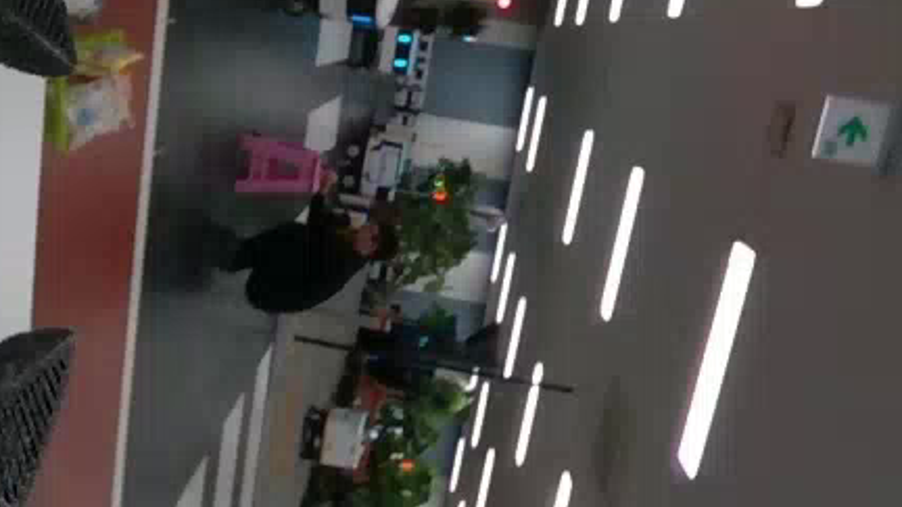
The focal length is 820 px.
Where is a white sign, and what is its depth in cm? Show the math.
Location: (855, 124)
Endpoints: (819, 124), (888, 138)
Apparent size = √((888 − 819)² + (138 − 124)²) = 70 px
Physical size ≈ 24.8 cm
Distance = focal length × physical size / apparent size = 820 × 24.8 / 70 = 290.5 cm
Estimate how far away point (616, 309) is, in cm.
655.7
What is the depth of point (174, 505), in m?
4.538
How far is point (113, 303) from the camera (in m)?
3.101
